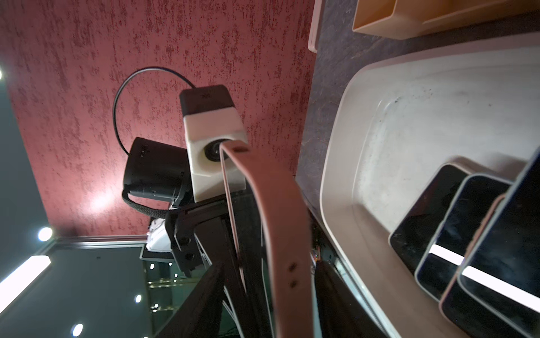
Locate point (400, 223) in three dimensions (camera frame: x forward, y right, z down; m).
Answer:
(0.290, 0.205, 0.084)

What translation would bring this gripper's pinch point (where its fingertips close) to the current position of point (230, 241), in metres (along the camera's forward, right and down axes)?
(0.036, -0.026, -0.001)

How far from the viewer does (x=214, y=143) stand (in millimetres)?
108

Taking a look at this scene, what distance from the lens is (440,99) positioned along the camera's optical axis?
0.252 m

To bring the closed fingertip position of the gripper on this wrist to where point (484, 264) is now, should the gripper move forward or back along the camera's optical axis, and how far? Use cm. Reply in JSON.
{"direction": "forward", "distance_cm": 8.1}

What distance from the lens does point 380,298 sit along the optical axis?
0.825 feet

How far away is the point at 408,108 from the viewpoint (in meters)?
0.297

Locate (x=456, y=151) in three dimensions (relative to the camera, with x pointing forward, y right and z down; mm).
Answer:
(233, 234, -16)

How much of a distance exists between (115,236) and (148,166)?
85.9 cm

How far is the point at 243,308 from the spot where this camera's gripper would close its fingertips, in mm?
31

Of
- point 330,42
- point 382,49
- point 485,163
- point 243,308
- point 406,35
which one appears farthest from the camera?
point 330,42

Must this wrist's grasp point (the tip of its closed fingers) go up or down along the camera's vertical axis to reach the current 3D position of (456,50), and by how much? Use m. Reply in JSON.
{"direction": "up", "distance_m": 0.147}

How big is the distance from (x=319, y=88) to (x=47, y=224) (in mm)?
1121

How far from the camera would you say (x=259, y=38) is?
64.6 centimetres

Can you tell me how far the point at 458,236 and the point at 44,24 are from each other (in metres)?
1.012

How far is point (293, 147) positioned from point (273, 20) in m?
0.425

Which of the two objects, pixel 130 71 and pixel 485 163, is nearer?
pixel 485 163

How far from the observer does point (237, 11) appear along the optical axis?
1.997ft

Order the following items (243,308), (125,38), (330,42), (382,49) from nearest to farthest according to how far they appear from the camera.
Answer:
(243,308) → (382,49) → (330,42) → (125,38)

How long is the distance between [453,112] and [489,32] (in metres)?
0.081

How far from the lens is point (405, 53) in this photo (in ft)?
1.009

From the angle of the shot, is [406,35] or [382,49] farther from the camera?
[382,49]

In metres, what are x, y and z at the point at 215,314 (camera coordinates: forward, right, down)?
(0.078, -0.021, 0.058)

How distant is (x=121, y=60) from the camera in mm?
601

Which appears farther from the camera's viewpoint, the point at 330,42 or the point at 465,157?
the point at 330,42

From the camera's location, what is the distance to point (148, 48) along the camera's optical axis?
1.977ft

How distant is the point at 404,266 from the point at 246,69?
0.661 metres
